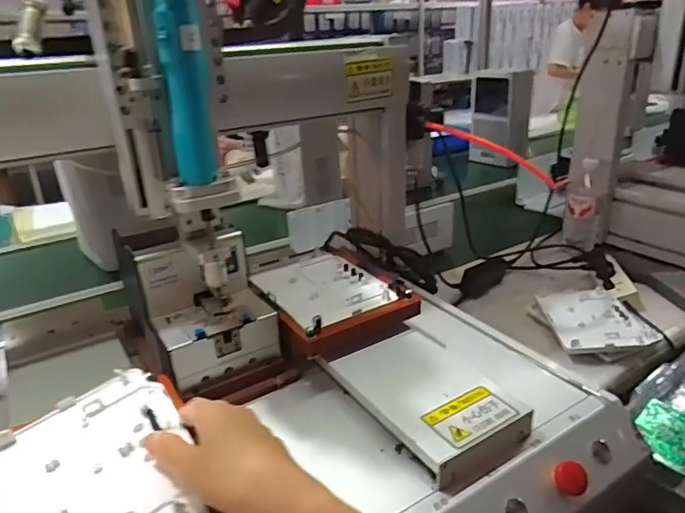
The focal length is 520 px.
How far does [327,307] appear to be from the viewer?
24.35 inches

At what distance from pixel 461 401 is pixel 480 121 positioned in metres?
1.57

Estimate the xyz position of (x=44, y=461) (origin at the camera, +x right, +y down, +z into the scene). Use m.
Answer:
(-0.229, 0.158, 0.404)

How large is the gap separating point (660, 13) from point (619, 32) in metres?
0.08

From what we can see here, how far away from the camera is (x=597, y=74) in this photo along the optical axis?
1014 millimetres

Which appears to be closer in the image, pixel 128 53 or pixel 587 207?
pixel 128 53

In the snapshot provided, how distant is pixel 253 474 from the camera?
12.20 inches

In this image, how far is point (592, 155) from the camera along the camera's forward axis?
1.07 metres

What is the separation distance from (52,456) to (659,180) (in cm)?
121.4

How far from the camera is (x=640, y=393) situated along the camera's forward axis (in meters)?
0.66

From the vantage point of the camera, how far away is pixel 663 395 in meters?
0.68

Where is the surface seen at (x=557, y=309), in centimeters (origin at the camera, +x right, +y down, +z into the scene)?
(37.0, 9.2, 90.2)

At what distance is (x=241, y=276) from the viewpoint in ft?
2.05

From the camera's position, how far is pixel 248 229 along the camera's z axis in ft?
5.46

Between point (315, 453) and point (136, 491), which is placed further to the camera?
point (315, 453)

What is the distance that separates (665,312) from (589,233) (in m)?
0.24

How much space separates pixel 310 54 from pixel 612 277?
0.70 metres

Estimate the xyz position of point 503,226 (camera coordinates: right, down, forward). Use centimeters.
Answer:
(45.7, -8.5, 149.0)

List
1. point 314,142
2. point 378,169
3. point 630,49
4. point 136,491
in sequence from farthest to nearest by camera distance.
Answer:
point 314,142 → point 630,49 → point 378,169 → point 136,491

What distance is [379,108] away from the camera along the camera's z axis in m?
0.73

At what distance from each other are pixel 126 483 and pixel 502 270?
2.829 feet

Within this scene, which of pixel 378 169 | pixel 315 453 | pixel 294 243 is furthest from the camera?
pixel 294 243

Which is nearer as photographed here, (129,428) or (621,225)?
(129,428)
